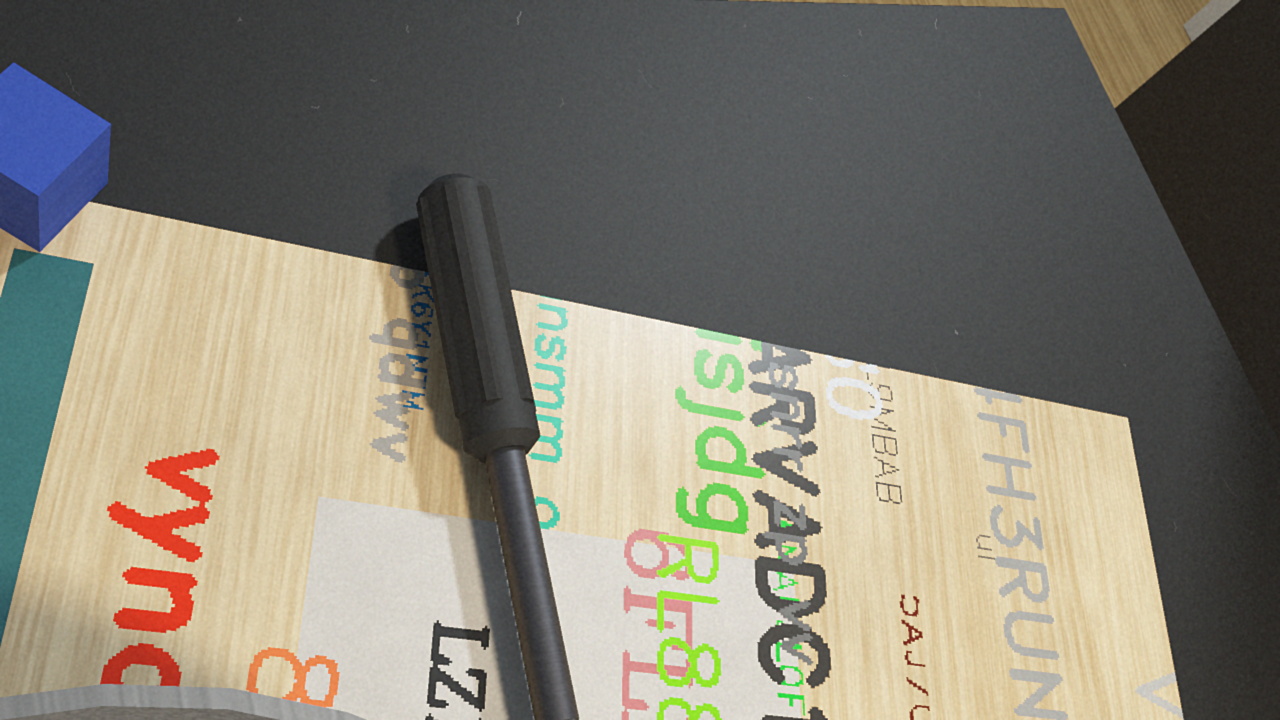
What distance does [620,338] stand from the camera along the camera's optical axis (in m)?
0.323

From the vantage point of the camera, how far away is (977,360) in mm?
368

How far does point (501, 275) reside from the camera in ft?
0.971

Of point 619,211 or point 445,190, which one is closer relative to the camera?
point 445,190

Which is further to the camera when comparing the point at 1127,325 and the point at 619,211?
the point at 1127,325

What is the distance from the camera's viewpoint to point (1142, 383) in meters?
0.390

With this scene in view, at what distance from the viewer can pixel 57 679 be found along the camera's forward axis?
24.1cm

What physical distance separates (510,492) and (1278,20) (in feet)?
1.311

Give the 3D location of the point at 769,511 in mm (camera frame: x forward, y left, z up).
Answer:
(318, -33, -38)

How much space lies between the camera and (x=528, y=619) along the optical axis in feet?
0.879

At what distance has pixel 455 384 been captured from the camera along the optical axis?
0.938ft

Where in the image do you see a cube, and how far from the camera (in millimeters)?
(46, 157), 260 millimeters

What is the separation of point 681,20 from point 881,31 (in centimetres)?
7.5

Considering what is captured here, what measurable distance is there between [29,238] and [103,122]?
0.099ft

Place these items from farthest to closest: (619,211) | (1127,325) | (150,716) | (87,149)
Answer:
(1127,325)
(619,211)
(87,149)
(150,716)

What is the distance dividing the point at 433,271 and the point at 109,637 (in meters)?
0.105

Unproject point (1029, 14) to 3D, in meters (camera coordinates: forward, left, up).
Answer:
(0.449, -0.138, 0.123)

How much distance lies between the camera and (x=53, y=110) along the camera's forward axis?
0.870 ft
